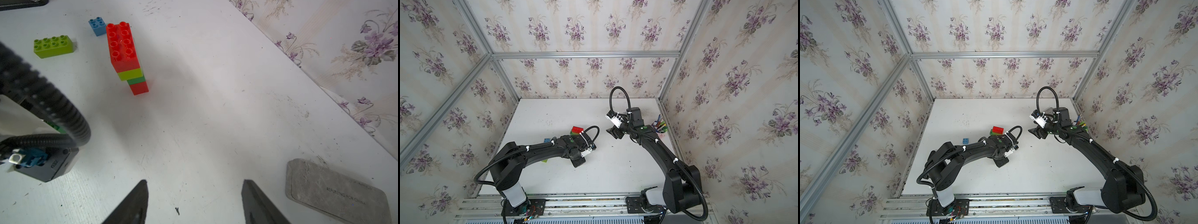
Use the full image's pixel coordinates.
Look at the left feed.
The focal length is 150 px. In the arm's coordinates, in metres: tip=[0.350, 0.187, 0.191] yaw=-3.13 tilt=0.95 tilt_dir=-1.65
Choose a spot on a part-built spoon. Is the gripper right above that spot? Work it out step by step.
Part-built spoon: pixel (125, 53)
Where the gripper would land: (180, 188)
Error right in the image ~ -0.087 m
Error up in the image ~ 0.145 m
Image right, in the arm's axes = (cos(yaw), sin(yaw)) = (cos(-3.13), sin(-3.13)) = (-1.000, -0.012)
Image up, in the arm's axes = (-sin(yaw), cos(yaw)) = (0.012, -1.000)
Move = error right * image right + error up * image up = -0.087 * (-1.000, -0.012) + 0.145 * (0.012, -1.000) = (0.089, -0.144) m
Goal = tip + move = (0.350, 0.187) + (0.089, -0.144) = (0.439, 0.043) m
Distance to move = sqrt(0.089**2 + (-0.144)**2) = 0.169 m
Lined up (within 0.02 m)? 0.169 >= 0.02, so no
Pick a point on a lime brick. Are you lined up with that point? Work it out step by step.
Lime brick: pixel (53, 45)
Where the gripper would land: (180, 188)
Error right in the image ~ -0.290 m
Error up in the image ~ 0.251 m
Image right, in the arm's axes = (cos(yaw), sin(yaw)) = (cos(-3.13), sin(-3.13)) = (-1.000, -0.012)
Image up, in the arm's axes = (-sin(yaw), cos(yaw)) = (0.012, -1.000)
Move = error right * image right + error up * image up = -0.290 * (-1.000, -0.012) + 0.251 * (0.012, -1.000) = (0.293, -0.248) m
Goal = tip + move = (0.350, 0.187) + (0.293, -0.248) = (0.643, -0.061) m
Distance to move = sqrt(0.293**2 + (-0.248)**2) = 0.384 m
Lined up (within 0.02 m)? 0.384 >= 0.02, so no
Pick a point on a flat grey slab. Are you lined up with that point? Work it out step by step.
Flat grey slab: pixel (337, 197)
Where the gripper would land: (180, 188)
Error right in the image ~ 0.264 m
Error up in the image ~ -0.011 m
Image right, in the arm's axes = (cos(yaw), sin(yaw)) = (cos(-3.13), sin(-3.13)) = (-1.000, -0.012)
Image up, in the arm's axes = (-sin(yaw), cos(yaw)) = (0.012, -1.000)
Move = error right * image right + error up * image up = 0.264 * (-1.000, -0.012) + (-0.011) * (0.012, -1.000) = (-0.264, 0.008) m
Goal = tip + move = (0.350, 0.187) + (-0.264, 0.008) = (0.086, 0.195) m
Distance to move = sqrt((-0.264)**2 + 0.008**2) = 0.264 m
Lined up (within 0.02 m)? 0.264 >= 0.02, so no
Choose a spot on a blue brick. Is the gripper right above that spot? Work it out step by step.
Blue brick: pixel (97, 25)
Where the gripper would land: (180, 188)
Error right in the image ~ -0.220 m
Error up in the image ~ 0.326 m
Image right, in the arm's axes = (cos(yaw), sin(yaw)) = (cos(-3.13), sin(-3.13)) = (-1.000, -0.012)
Image up, in the arm's axes = (-sin(yaw), cos(yaw)) = (0.012, -1.000)
Move = error right * image right + error up * image up = -0.220 * (-1.000, -0.012) + 0.326 * (0.012, -1.000) = (0.224, -0.323) m
Goal = tip + move = (0.350, 0.187) + (0.224, -0.323) = (0.574, -0.136) m
Distance to move = sqrt(0.224**2 + (-0.323)**2) = 0.393 m
Lined up (within 0.02 m)? 0.393 >= 0.02, so no
